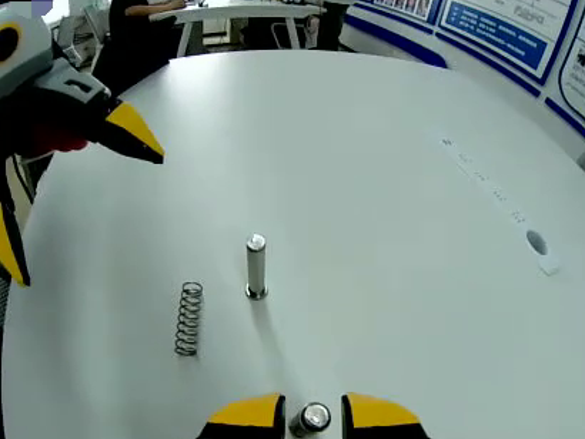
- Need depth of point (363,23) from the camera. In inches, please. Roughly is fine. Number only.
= 122
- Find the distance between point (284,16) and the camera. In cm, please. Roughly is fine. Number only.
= 173
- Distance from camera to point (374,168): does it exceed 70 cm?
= No.
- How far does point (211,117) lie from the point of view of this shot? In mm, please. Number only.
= 400
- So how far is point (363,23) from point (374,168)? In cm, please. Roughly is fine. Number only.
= 374
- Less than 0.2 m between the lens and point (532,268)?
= No.
